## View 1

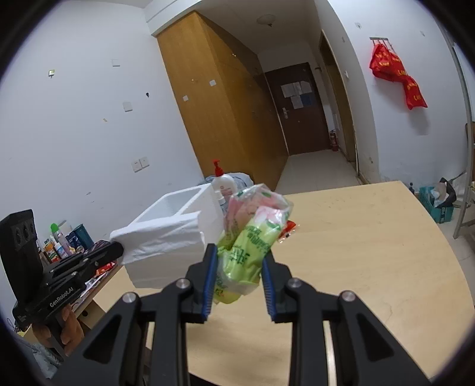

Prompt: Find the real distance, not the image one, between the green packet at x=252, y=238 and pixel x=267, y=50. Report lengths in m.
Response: ~4.51 metres

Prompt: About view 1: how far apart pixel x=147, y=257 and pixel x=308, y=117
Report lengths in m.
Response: ~4.19 metres

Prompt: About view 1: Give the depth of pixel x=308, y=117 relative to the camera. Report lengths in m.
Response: ~3.51 metres

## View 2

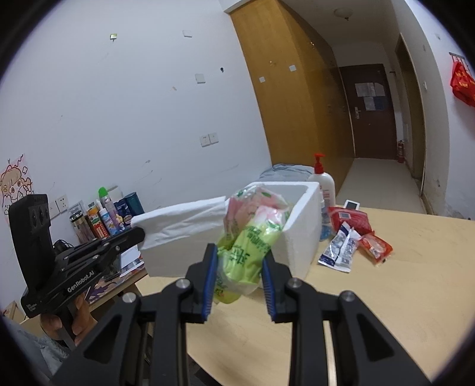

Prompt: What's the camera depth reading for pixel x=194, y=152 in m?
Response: ~1.27 metres

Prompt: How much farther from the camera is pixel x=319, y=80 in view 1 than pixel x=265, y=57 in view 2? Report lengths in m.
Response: 1.58 metres

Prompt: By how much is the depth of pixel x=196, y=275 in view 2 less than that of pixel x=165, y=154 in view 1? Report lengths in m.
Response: 1.50 metres

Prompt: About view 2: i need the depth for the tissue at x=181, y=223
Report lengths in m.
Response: ~0.18 metres

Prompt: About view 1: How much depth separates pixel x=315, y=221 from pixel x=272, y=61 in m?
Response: ~2.67 metres

